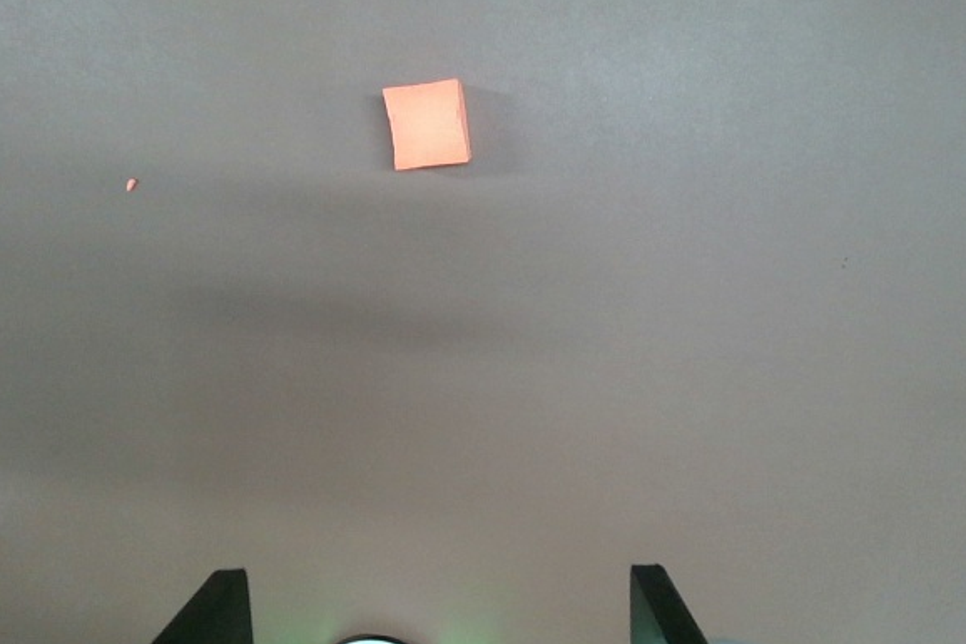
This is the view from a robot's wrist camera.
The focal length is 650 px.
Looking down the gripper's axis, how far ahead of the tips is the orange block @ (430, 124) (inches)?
~15.2 inches
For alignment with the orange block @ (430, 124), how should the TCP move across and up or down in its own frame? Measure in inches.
left by 1.1 inches; up by 7.6 inches
